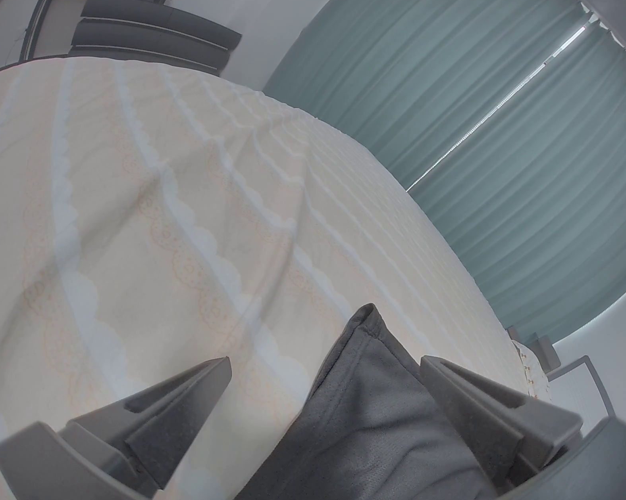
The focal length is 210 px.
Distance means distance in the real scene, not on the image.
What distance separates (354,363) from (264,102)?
0.518 m

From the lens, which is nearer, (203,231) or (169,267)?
(169,267)

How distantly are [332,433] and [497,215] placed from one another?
5.042ft

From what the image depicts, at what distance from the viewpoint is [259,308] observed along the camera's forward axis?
12.2cm

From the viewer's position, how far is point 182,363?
0.259 ft

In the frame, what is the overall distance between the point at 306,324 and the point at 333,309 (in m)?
0.032

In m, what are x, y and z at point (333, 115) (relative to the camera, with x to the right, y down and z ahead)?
(0.151, -1.056, 1.450)

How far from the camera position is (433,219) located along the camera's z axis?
1250mm

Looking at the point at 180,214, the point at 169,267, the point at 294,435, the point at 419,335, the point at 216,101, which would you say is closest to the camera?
the point at 294,435

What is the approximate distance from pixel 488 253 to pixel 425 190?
605mm

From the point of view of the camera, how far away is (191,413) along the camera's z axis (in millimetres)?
56

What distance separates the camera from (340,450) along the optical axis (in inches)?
3.40

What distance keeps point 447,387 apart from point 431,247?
603mm

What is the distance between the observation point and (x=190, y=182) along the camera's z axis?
0.485 ft

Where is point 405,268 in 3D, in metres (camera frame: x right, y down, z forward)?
(0.152, 0.029, 0.319)

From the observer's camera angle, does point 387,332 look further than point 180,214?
Yes

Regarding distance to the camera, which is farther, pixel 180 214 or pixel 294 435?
pixel 180 214

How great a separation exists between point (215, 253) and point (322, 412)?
0.118 metres

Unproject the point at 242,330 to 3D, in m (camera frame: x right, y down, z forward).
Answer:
(-0.040, 0.045, 0.107)

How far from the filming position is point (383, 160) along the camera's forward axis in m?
1.330

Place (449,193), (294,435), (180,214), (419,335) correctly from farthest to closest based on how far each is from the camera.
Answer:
1. (449,193)
2. (419,335)
3. (180,214)
4. (294,435)

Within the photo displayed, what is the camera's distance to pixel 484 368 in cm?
31.5

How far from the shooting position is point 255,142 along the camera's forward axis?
260 millimetres
